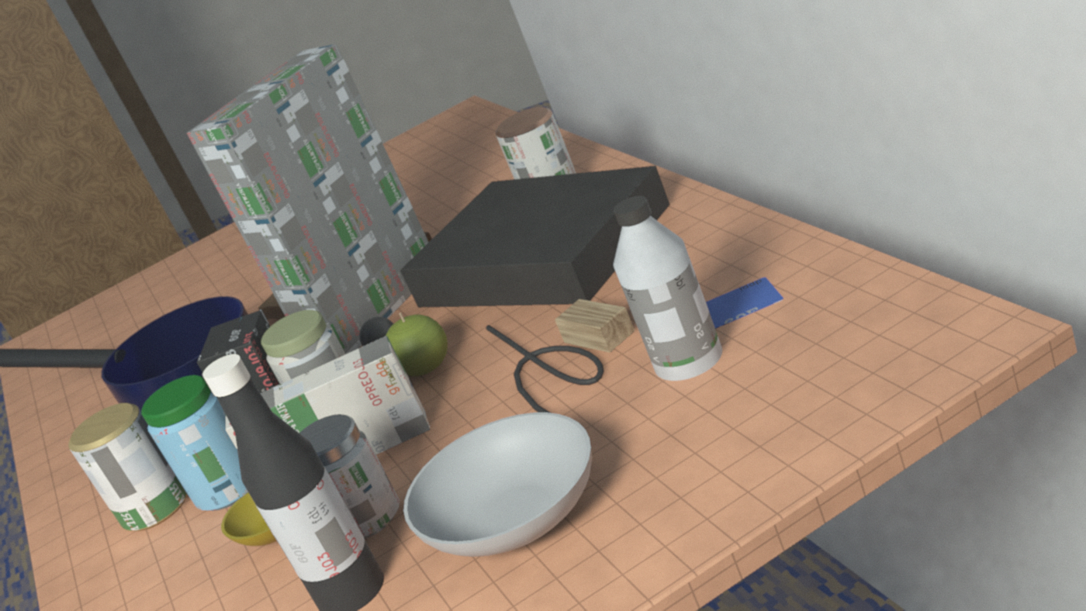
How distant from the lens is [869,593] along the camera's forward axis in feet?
6.596

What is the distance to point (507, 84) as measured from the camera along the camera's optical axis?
4580mm

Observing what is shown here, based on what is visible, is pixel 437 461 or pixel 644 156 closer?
pixel 437 461

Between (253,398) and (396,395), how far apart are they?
0.263 m

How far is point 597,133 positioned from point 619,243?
96.4 cm

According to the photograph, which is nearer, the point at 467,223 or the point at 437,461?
the point at 437,461

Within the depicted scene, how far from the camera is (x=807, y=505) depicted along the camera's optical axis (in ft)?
3.136

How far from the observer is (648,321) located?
3.712ft

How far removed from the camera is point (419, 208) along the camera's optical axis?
1761mm

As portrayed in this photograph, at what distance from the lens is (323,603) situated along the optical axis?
1.038m

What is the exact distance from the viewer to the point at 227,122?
131.4 cm

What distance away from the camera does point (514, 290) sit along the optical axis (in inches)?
54.62

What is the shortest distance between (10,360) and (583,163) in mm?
739

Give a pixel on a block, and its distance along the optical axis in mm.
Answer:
[595, 325], 1235 mm

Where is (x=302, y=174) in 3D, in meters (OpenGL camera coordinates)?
(-0.259, 0.142, -1.391)

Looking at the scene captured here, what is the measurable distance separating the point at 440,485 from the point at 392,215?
482 millimetres

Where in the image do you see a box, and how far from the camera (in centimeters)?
(531, 241), 139.9 centimeters

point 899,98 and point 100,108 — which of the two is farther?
point 100,108

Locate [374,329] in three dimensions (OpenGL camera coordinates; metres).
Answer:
(-0.182, -0.026, -1.391)
